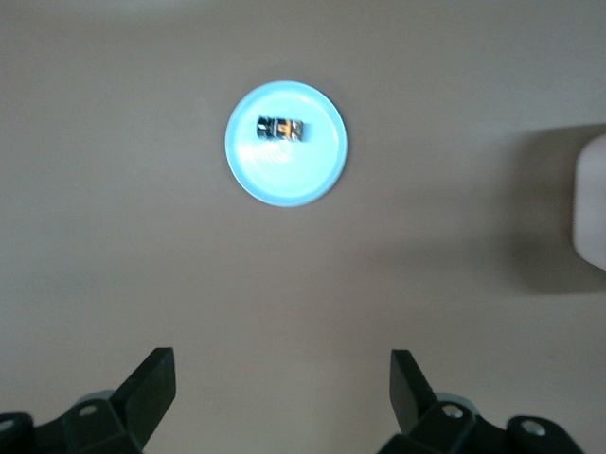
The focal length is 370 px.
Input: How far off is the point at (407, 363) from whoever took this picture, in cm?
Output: 13.3 centimeters
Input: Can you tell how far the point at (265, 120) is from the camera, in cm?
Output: 54.4 centimeters
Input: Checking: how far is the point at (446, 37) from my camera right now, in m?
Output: 0.531 meters
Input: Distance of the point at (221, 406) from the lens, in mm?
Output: 664 millimeters
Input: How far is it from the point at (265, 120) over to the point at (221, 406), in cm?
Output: 50.7 centimeters
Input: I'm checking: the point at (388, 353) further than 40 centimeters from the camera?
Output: yep
